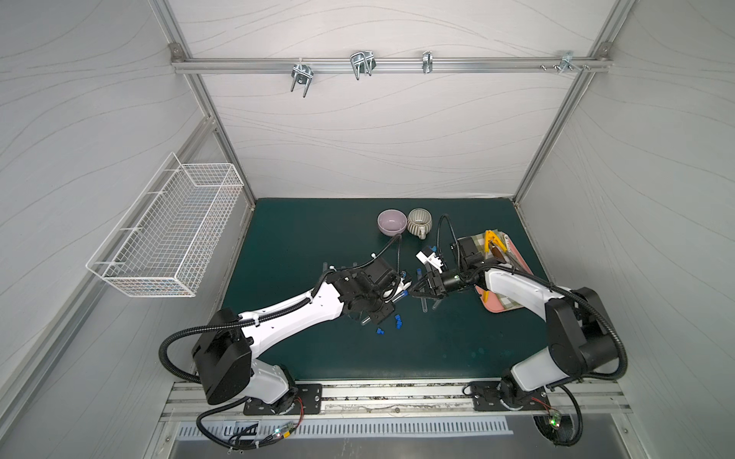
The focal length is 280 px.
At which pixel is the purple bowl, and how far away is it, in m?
(392, 223), 1.120 m
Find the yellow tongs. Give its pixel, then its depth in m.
(489, 236), 1.066 m
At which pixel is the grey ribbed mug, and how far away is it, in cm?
(419, 219), 106.8 cm
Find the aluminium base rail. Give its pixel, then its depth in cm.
(343, 401), 75.6 cm
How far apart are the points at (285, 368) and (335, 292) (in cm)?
29.0
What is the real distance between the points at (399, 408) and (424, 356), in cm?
15.3
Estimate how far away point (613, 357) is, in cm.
46.0
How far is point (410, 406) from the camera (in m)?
0.740
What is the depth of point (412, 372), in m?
0.794
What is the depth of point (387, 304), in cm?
70.4
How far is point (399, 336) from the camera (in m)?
0.863
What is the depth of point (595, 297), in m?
0.480
